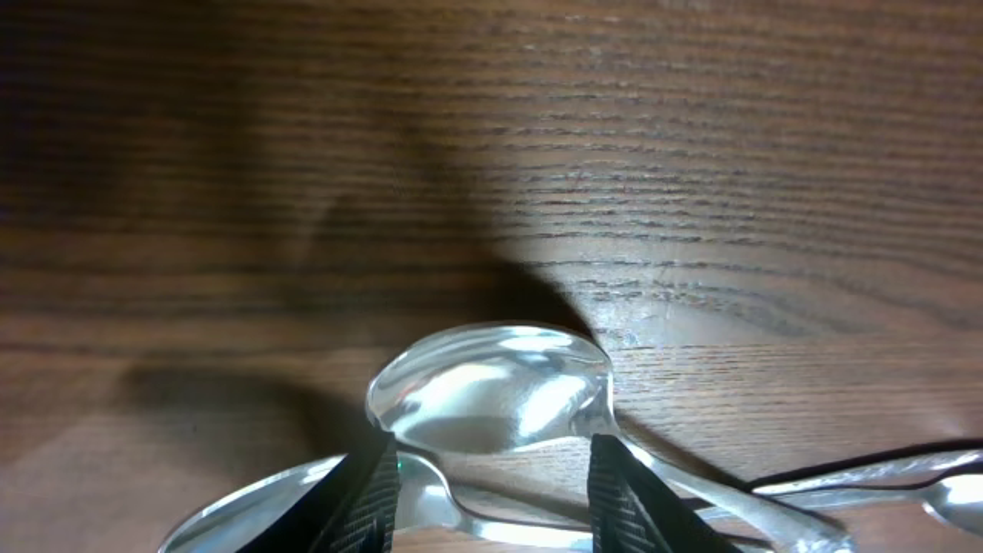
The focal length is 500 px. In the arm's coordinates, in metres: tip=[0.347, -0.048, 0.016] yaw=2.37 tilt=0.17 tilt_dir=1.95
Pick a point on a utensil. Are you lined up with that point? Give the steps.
Utensil: at (496, 389)
Spot straight below the gripper: (472, 380)
Offset right in the image ≈ 0.006 m
Offset up in the image ≈ -0.003 m
Image right, in the arm's axes = (cos(yaw), sin(yaw)) = (cos(2.37), sin(2.37)) = (-0.717, 0.697)
Image up, in the arm's axes = (-sin(yaw), cos(yaw)) = (-0.697, -0.717)
Move = offset right × image right + offset up × image up = 0.006 × (-0.717, 0.697) + (-0.003) × (-0.697, -0.717) = (-0.002, 0.006) m
New position = tip + move = (0.347, -0.048) + (-0.002, 0.006) = (0.345, -0.042) m
Length of the move = √((-0.002)² + 0.006²) = 0.006 m
Lined up (within 0.02 m)? 0.006 < 0.02, so yes
